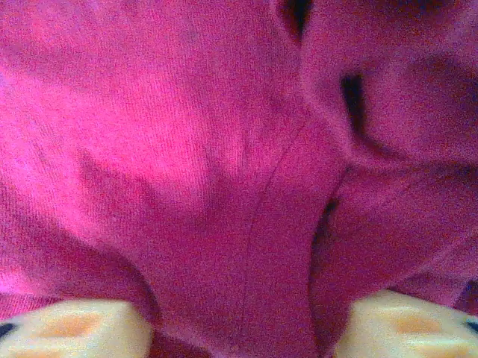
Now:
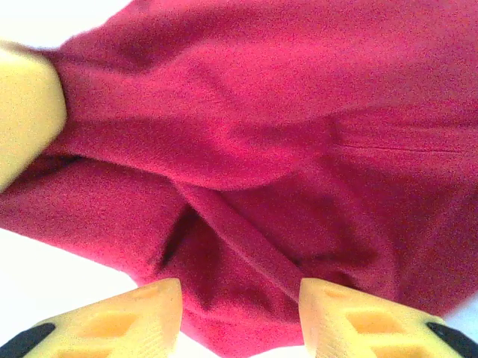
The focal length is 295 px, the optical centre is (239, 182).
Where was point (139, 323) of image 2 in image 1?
on the gripper
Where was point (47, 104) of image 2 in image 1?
moved
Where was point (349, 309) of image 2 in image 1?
on the gripper
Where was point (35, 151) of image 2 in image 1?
moved
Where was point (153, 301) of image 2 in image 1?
on the gripper
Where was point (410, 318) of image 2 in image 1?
on the gripper
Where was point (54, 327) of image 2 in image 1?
on the gripper
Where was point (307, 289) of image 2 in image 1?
on the gripper
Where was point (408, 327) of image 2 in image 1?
on the gripper
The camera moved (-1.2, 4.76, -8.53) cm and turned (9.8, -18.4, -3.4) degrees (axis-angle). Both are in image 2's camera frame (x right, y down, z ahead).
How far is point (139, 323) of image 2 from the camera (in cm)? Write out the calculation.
In image 1: it moves with the camera, so can't triangulate
Depth ~ 6.5 cm
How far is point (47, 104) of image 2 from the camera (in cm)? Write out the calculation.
In image 1: it moved, so can't triangulate
Depth ~ 6.8 cm
